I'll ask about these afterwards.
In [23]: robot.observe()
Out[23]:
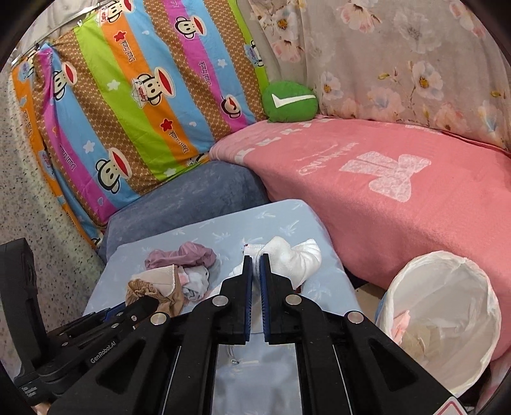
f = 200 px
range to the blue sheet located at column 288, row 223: 17.8 inches.
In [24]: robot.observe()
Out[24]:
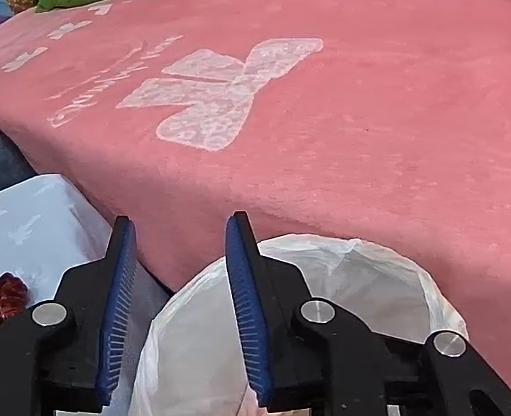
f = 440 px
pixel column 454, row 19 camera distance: 22.3 inches.
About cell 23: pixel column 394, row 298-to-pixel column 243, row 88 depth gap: 31.6 inches.
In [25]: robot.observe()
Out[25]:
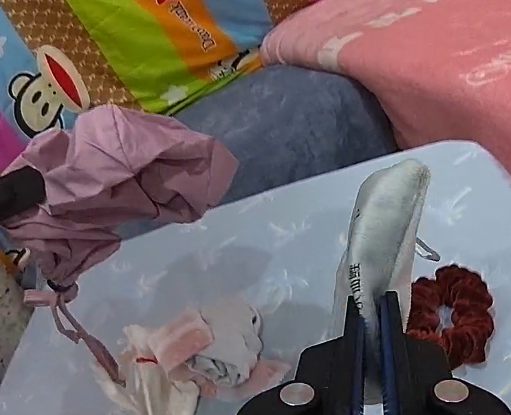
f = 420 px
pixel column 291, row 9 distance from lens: 40.9 inches.
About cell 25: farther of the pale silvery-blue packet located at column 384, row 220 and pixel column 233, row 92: Pixel column 233, row 92.
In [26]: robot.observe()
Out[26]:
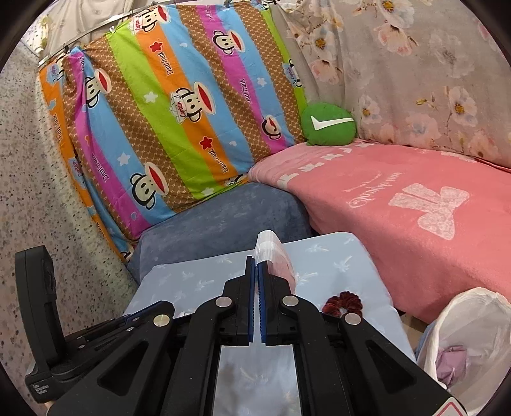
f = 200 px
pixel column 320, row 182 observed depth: 27.2 inches.
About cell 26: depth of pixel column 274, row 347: 11.2 inches.
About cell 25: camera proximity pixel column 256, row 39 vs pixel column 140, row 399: Pixel column 140, row 399.
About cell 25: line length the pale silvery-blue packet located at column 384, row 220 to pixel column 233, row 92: 36.8 inches.
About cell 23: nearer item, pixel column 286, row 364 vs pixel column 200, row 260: Pixel column 286, row 364.
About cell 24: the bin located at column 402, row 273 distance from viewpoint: 13.6 inches.
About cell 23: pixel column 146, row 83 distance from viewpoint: 27.1 inches.
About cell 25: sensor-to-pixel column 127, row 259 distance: 22.6 inches.
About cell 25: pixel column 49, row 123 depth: 35.9 inches.
